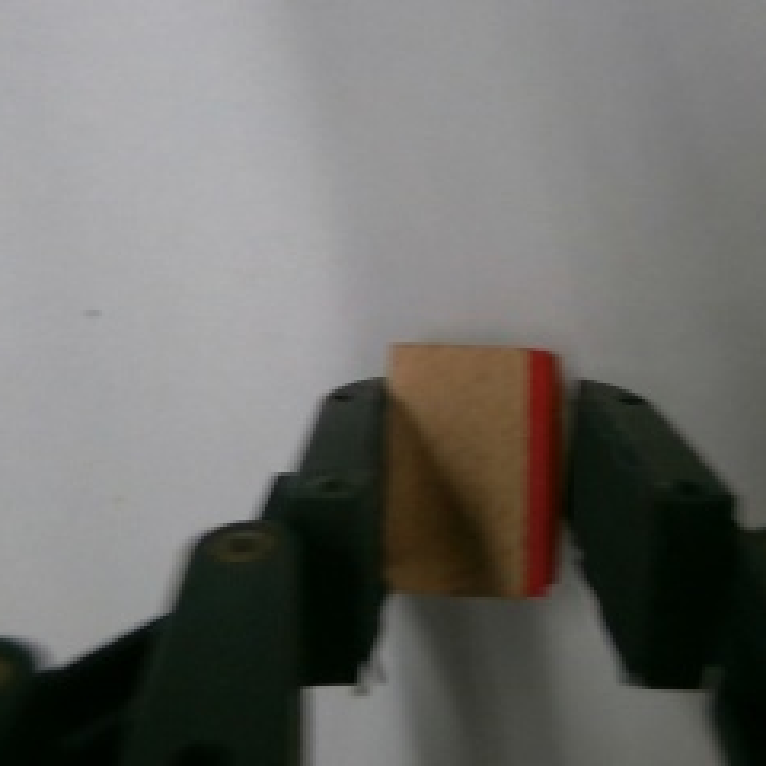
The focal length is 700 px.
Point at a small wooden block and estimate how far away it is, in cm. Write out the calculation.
Location: (461, 467)
Opposite edges: (470, 594), (476, 345)
Apparent size = √((476 − 470)² + (594 − 345)²) = 249 px
Actual size ≈ 2.9 cm
Distance = focal length × actual size / apparent size = 700 × 2.9 / 249 = 8.2 cm
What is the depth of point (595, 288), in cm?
11.5
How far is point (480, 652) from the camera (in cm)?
10.9
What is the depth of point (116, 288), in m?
0.12
